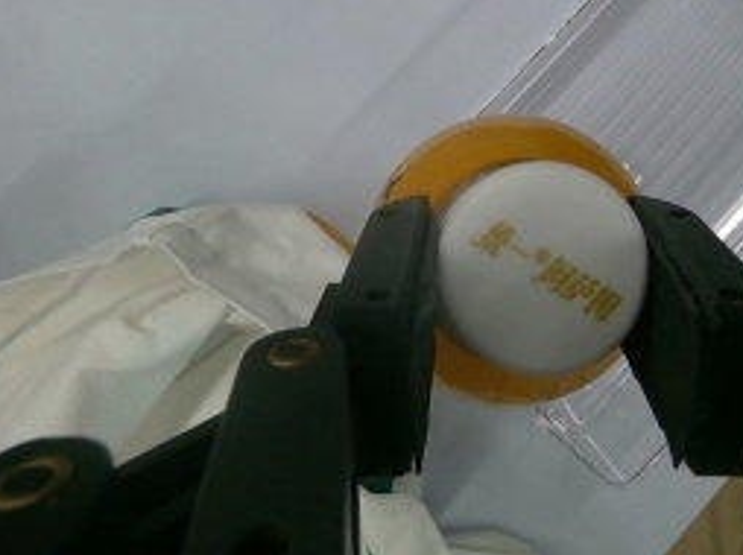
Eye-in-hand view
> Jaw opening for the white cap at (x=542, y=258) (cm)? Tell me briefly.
Best guess: 2.9 centimetres.
